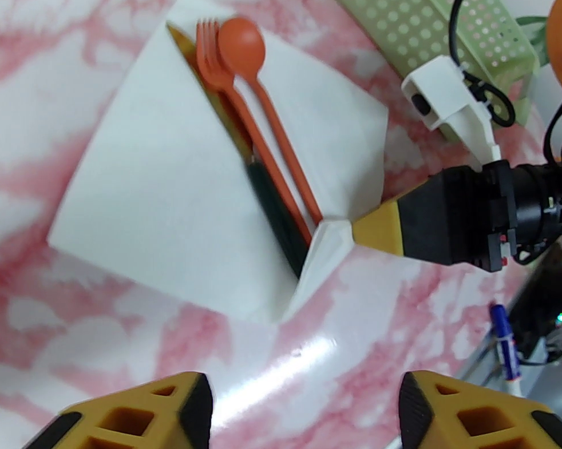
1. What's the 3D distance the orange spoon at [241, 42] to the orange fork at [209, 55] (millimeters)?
I'd say 23 millimeters.
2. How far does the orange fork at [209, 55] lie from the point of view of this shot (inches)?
Roughly 9.1 inches from the viewpoint.
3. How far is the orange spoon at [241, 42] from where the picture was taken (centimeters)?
The camera is 23.0 centimeters from the orange spoon at [241, 42].
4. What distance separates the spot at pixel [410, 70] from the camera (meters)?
It's about 0.322 meters away.
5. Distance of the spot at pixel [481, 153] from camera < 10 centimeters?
nope
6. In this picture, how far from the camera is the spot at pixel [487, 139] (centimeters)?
I'd estimate 22.7 centimeters.
